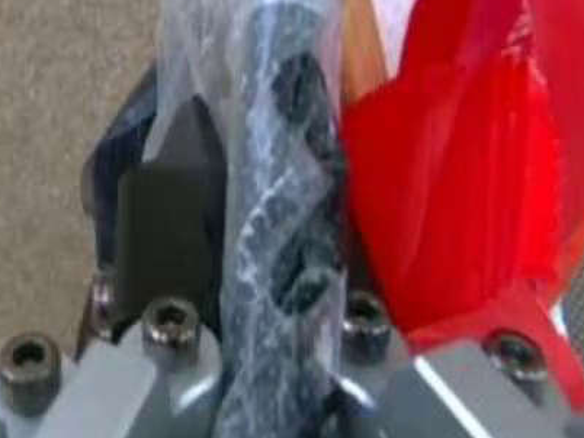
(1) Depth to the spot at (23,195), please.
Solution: Somewhere near 43 centimeters.
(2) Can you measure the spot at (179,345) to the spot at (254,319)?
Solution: I get 1 centimeter.
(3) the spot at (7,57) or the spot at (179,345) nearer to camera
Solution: Should be the spot at (179,345).
